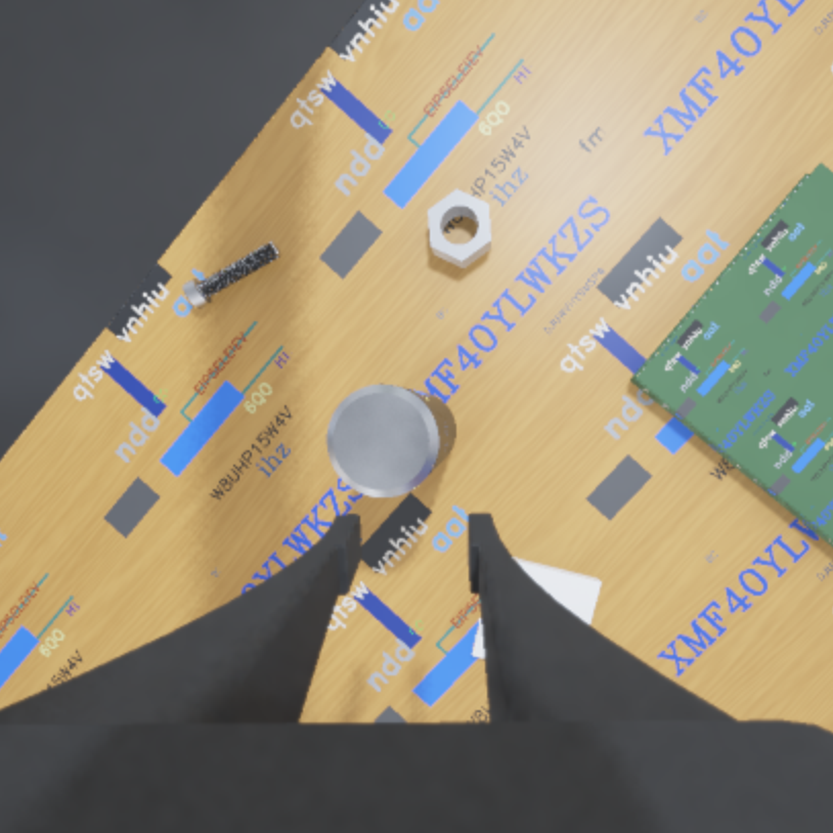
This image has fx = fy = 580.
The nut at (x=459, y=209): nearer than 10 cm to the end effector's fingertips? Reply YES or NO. NO.
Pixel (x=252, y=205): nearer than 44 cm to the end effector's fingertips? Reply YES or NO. YES.
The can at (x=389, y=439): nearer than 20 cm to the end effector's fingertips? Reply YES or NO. YES.
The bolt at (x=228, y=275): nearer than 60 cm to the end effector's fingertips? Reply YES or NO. YES.
